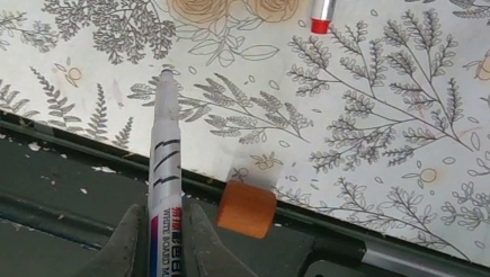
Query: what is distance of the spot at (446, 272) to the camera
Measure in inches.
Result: About 12.9 inches.
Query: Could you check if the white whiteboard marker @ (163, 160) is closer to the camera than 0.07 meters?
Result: No.
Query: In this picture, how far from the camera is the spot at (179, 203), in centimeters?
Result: About 12.7 centimeters.
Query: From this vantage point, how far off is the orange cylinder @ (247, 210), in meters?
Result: About 0.290 meters.
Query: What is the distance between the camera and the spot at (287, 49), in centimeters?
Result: About 28.2 centimeters.
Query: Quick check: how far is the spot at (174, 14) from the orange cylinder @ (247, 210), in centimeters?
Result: About 12.1 centimeters.
